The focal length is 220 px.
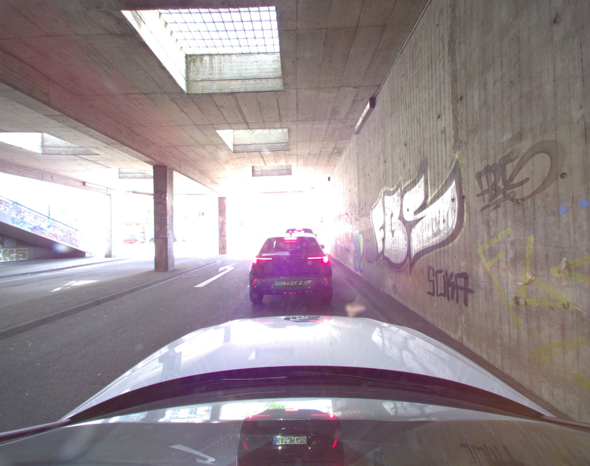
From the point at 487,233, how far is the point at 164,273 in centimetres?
908

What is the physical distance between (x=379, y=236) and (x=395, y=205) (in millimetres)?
1173

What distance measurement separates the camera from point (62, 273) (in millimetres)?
9686

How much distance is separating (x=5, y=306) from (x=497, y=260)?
27.5 ft

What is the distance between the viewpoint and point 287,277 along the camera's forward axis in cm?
439

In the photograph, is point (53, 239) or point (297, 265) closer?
point (297, 265)

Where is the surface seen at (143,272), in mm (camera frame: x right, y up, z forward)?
(-5893, -1532, 8374)

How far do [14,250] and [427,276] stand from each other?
21.3 metres

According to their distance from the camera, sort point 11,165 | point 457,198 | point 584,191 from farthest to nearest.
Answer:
point 11,165 → point 457,198 → point 584,191

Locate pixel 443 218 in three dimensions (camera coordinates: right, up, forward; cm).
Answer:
(202, 19, 308)

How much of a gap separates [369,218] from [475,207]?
3790mm

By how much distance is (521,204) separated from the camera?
202cm

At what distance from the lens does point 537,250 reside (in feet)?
6.24

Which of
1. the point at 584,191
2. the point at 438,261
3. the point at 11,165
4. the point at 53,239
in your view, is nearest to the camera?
the point at 584,191

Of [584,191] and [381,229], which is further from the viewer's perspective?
[381,229]

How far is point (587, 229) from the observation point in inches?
61.6

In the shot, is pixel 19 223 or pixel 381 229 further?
pixel 19 223

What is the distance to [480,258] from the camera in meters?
2.50

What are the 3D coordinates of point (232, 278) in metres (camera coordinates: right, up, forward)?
(-2.28, -1.58, 7.57)

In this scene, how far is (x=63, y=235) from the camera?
14.0 metres

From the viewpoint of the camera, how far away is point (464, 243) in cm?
274

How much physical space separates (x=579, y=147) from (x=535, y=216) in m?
0.56

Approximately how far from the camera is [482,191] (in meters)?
2.45
